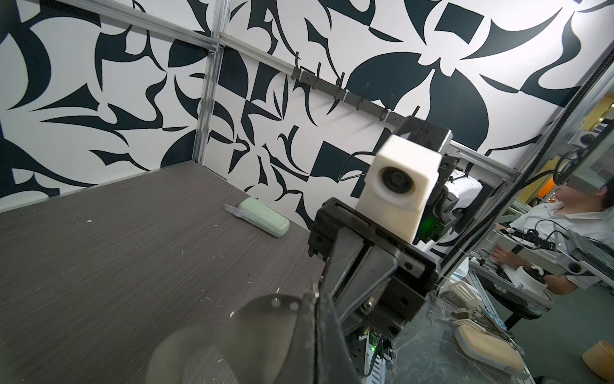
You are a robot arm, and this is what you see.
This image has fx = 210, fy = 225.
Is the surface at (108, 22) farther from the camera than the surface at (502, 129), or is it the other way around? the surface at (502, 129)
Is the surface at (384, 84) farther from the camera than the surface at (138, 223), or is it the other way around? the surface at (384, 84)
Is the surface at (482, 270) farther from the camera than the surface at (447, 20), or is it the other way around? the surface at (482, 270)
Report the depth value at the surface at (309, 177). 80.0 centimeters
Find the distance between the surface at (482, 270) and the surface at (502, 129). 75.2 centimeters
